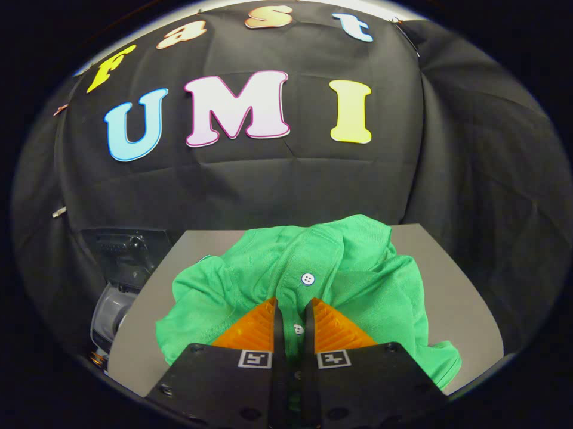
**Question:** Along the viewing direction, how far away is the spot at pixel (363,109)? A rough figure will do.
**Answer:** 59 cm

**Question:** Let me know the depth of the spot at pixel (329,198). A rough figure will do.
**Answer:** 73 cm

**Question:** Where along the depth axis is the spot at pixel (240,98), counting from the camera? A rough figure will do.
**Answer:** 54 cm

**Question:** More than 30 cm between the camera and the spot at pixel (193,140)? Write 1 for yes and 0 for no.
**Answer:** 1

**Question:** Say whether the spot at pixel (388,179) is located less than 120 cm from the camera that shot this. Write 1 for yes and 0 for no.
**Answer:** 1

